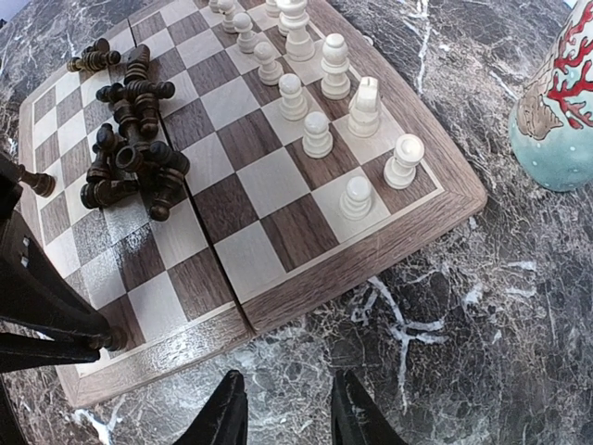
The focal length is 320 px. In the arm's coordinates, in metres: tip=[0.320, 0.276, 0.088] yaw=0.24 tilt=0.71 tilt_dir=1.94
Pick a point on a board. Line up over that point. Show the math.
Board: at (256, 246)
Spot straight below the gripper: (305, 350)
Gap right in the picture ≈ -0.022 m
Gap up in the picture ≈ 0.056 m
Picture right, in the arm's axes = (cos(yaw), sin(yaw)) = (cos(0.24), sin(0.24)) = (0.971, 0.238)
Picture up, in the arm's axes = (-sin(yaw), cos(yaw)) = (-0.238, 0.971)
Move = gap right × picture right + gap up × picture up = -0.022 × (0.971, 0.238) + 0.056 × (-0.238, 0.971) = (-0.035, 0.049) m
Target = tip + move = (0.320, 0.276) + (-0.035, 0.049) = (0.285, 0.325) m
Length of the move = √((-0.035)² + 0.049²) = 0.060 m
Lined up before the move (within 0.02 m)? 0.060 ≥ 0.02, so no
